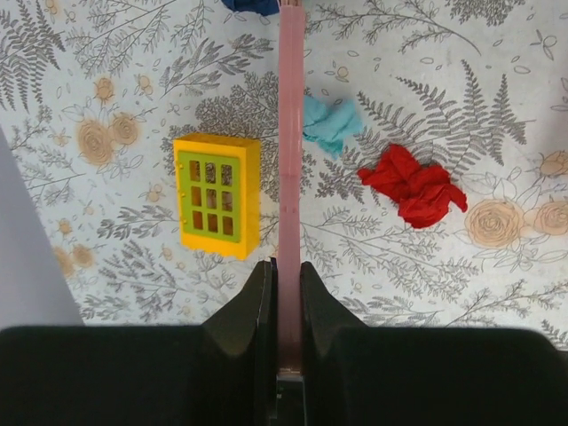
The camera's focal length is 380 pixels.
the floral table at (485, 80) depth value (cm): 25.2
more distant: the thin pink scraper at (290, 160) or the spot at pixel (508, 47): spot at pixel (508, 47)
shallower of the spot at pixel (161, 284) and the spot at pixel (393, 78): spot at pixel (393, 78)
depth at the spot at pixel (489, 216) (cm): 28.0
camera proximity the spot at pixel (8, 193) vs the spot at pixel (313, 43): spot at pixel (313, 43)
